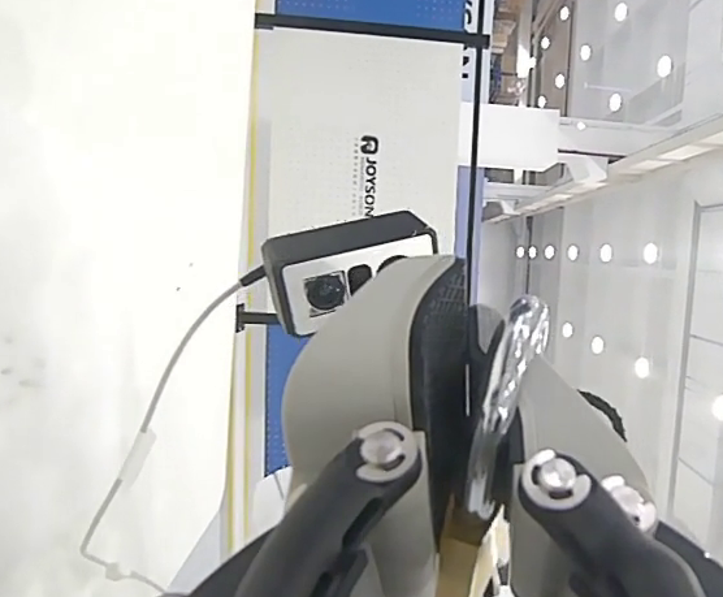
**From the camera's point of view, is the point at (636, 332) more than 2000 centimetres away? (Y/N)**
N.

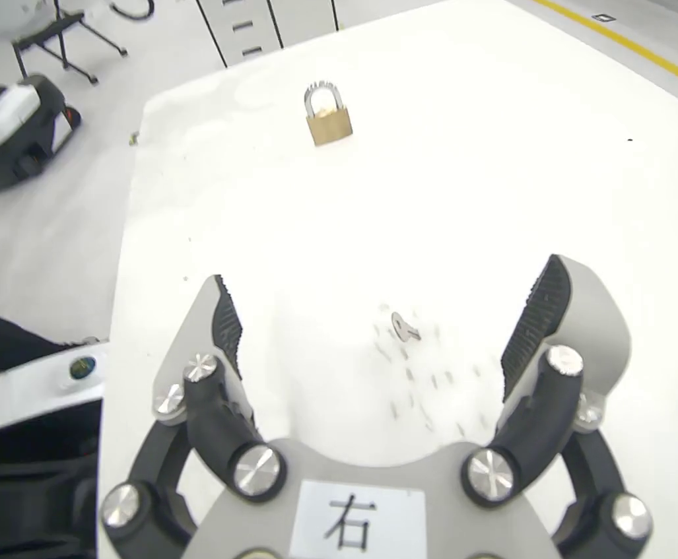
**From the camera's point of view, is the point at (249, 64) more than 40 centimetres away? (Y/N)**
Y.

